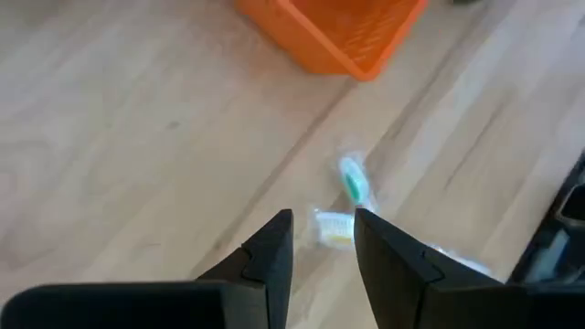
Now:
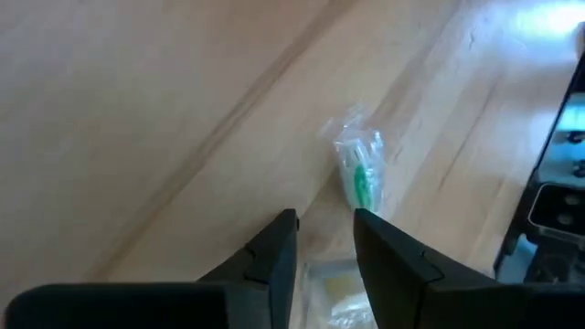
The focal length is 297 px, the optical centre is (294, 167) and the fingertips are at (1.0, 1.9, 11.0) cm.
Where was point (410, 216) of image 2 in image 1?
[417, 210]
